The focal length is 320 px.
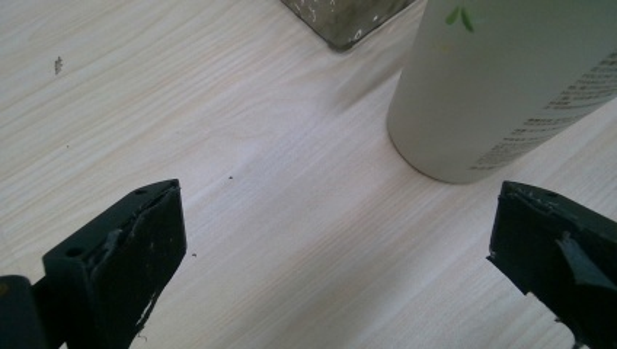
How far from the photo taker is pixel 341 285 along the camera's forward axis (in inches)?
6.77

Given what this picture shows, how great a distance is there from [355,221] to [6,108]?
25.5 cm

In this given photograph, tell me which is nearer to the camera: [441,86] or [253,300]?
[441,86]

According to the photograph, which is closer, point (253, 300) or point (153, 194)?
point (153, 194)

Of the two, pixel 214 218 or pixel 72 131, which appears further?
pixel 72 131

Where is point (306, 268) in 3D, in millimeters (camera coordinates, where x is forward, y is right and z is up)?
(176, -1, -52)

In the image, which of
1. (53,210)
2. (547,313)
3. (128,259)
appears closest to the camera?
(128,259)

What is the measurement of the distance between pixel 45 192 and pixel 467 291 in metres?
0.258

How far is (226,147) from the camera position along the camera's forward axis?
203 mm

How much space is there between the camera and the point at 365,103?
0.208m

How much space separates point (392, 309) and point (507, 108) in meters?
0.112

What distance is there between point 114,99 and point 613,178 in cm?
32.1

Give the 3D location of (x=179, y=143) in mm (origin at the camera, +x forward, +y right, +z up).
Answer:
(206, -84, 21)

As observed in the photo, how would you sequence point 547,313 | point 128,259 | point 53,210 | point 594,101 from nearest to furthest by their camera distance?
point 128,259 → point 594,101 → point 547,313 → point 53,210

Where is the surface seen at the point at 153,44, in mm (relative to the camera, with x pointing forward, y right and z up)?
(235, -116, 98)

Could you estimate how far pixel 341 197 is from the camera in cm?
18.8

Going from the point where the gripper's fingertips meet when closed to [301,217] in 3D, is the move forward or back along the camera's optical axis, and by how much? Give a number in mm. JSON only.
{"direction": "forward", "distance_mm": 72}

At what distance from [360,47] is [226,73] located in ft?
0.317

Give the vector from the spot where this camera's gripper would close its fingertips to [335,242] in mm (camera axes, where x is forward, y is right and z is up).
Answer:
(66, 6, -31)

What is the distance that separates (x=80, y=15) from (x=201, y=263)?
226 mm

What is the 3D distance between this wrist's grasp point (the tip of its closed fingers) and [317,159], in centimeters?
8.5

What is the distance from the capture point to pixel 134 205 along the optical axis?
74 mm

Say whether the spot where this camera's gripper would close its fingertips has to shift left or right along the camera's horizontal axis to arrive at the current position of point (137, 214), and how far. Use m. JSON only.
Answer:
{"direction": "left", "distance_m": 0.049}

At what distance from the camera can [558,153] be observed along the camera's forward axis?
0.190 metres

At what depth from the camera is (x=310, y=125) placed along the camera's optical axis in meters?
0.205

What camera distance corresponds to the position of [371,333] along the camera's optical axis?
16.3 cm

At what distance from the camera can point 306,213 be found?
0.186 metres
